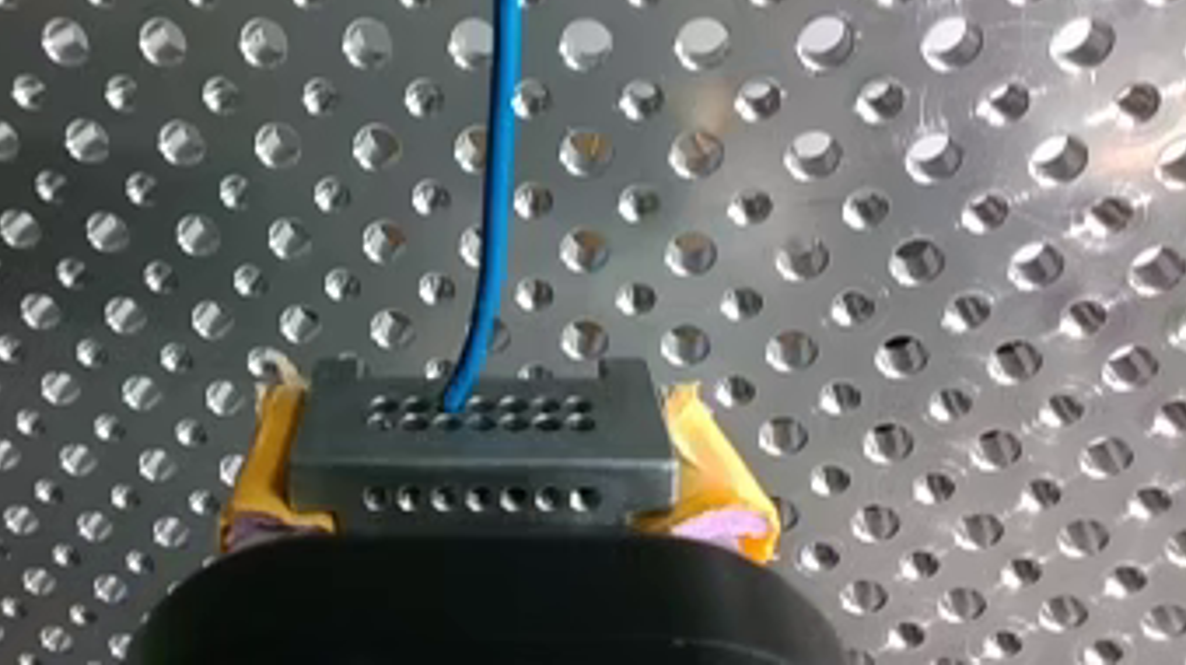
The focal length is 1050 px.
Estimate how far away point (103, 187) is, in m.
0.22
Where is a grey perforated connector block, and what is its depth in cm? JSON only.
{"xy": [554, 456], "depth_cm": 10.6}
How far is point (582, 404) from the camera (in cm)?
11.5
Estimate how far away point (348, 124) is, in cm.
20.2
